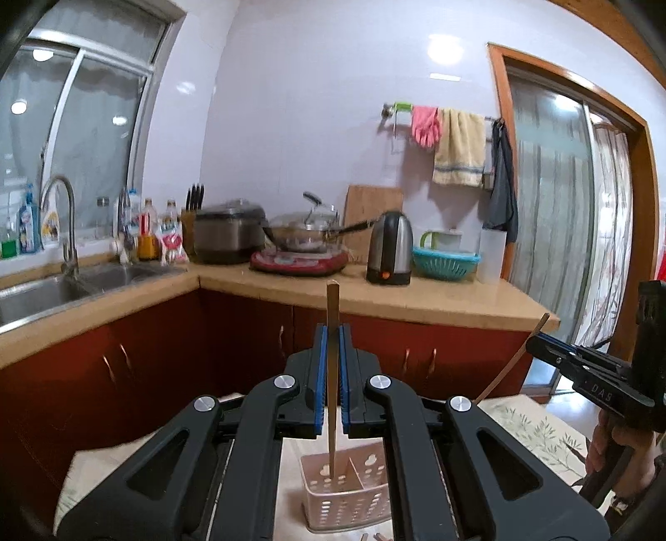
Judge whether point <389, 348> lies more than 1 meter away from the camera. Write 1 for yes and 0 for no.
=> 0
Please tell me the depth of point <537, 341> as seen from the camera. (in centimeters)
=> About 17 centimeters.
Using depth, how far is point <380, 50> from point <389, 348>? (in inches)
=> Around 56 inches.
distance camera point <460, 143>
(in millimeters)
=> Estimated at 891 millimeters.
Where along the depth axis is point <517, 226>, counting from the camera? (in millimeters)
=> Approximately 887 millimeters.
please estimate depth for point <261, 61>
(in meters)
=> Roughly 1.15 meters.
